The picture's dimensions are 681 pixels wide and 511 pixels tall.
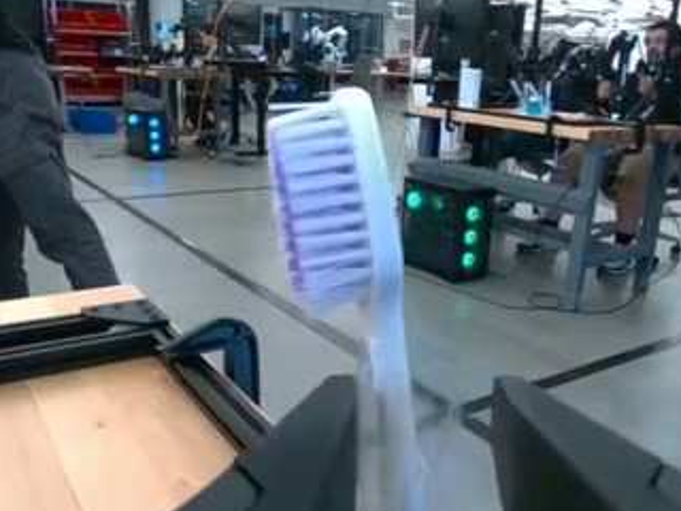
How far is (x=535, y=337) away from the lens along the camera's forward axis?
284.4 centimetres

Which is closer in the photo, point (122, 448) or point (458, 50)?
point (122, 448)

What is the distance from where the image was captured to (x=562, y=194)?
3.228 meters

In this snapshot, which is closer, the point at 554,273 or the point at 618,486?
the point at 618,486

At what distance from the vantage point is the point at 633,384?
2.451 m

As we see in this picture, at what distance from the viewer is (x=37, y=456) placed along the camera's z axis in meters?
0.429

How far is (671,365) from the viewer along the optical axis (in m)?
2.624

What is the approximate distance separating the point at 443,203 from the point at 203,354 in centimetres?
305.7

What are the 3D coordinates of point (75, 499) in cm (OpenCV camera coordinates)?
(-15.0, 13.8, 38.9)

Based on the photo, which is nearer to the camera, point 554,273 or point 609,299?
point 609,299

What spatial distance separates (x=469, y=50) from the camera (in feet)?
11.777

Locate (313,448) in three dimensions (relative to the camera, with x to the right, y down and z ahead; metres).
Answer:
(-0.003, 0.022, 0.076)

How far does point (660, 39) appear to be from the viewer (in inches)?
131.13

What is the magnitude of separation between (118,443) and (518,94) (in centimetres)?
333.8

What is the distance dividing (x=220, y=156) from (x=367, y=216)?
662.4 centimetres

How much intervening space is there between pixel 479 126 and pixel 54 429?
3.416 metres

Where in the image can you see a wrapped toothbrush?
[384,305]

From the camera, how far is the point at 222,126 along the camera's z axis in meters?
6.719
